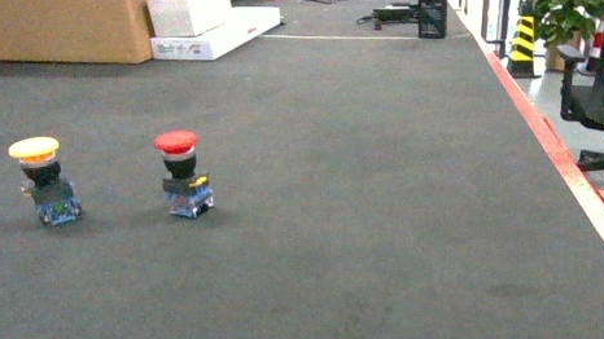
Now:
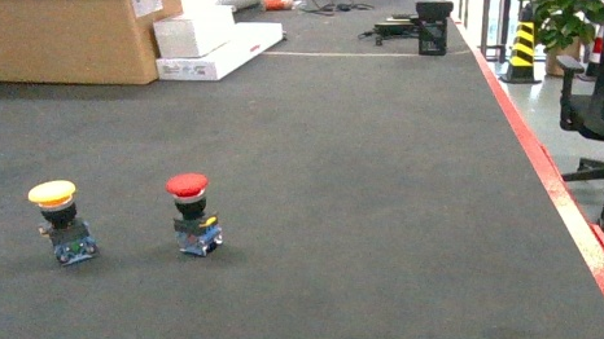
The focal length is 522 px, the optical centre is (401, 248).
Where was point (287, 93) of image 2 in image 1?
[283, 72]
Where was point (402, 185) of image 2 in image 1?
[401, 154]
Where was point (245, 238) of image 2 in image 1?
[238, 201]
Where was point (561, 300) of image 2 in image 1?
[568, 260]
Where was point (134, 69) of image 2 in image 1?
[127, 47]
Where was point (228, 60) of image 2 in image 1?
[224, 40]
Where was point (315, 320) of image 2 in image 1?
[309, 278]
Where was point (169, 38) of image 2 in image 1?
[163, 16]
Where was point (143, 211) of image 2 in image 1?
[132, 177]
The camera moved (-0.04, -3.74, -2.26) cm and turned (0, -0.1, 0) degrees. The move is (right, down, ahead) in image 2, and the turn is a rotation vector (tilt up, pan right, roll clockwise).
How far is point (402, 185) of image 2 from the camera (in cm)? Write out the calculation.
Same point in image 1: (401, 154)
Lens distortion: small
Without the rotation = (401, 154) rotated by (0, 0.1, 0) degrees = (402, 154)
Disparity in y = 154 - 185 = -31 px
Pixels from centre = 154 - 248 = -94 px
Depth = (focal length · move down - pixels from centre · move ahead) / disparity = (522 · (-3.74) - (-94) · (-2.26)) / (-31) = (-1952.28 - 212.44) / (-31) = -2164.72 / (-31) = 69.8 cm
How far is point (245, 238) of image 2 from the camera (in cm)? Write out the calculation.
Same point in image 1: (238, 201)
Lens distortion: small
Without the rotation = (238, 201) rotated by (0, 0.1, 0) degrees = (239, 201)
Disparity in y = 201 - 238 = -37 px
Pixels from centre = 201 - 248 = -47 px
Depth = (focal length · move down - pixels from centre · move ahead) / disparity = (522 · (-3.74) - (-47) · (-2.26)) / (-37) = (-1952.28 - 106.22) / (-37) = -2058.5 / (-37) = 55.6 cm
